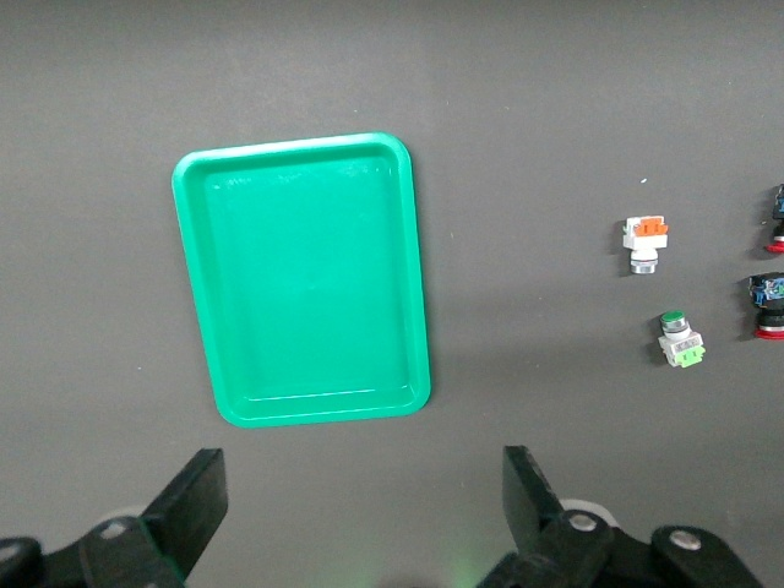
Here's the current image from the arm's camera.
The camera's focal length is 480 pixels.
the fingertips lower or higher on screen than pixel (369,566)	Higher
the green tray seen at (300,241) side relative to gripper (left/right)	Left
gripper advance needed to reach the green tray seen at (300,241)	0.405 meters
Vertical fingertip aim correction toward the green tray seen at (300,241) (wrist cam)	Up
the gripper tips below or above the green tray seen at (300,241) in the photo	Below
